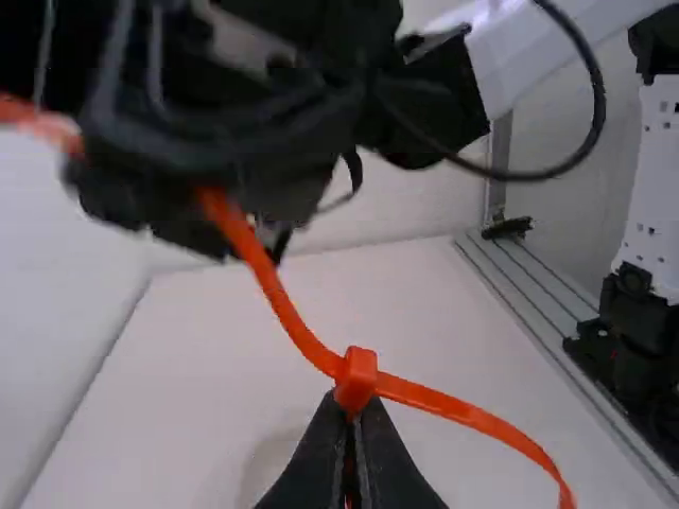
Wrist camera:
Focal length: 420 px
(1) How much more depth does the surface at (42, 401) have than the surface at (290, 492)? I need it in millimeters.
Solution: 490
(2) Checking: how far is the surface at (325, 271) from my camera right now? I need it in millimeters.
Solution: 876
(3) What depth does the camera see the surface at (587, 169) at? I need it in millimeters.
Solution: 959
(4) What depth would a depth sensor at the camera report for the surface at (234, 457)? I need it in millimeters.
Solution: 489
